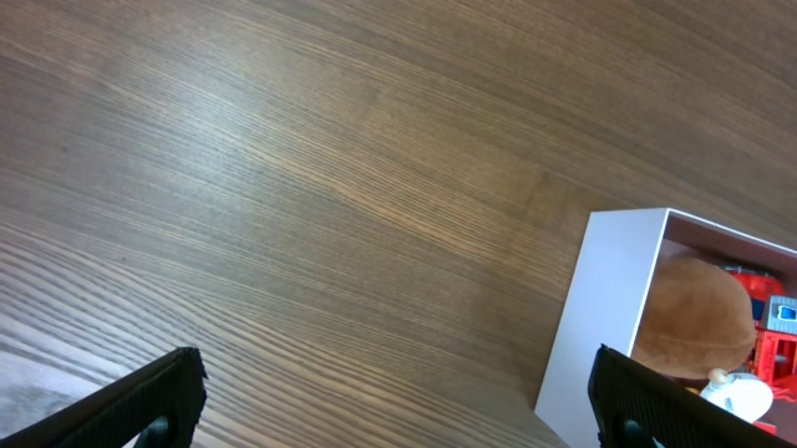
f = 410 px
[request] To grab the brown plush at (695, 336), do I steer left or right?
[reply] To reach the brown plush at (695, 336), the hand has to go right.
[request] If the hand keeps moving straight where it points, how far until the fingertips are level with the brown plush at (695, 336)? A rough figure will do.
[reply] The remaining forward travel before the fingers are even with the brown plush at (695, 336) is 0.16 m.
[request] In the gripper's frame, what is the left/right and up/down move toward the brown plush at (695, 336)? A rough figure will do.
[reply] Aligning the claw with the brown plush at (695, 336) in the gripper's own frame takes 0.22 m to the right and 0.13 m down.
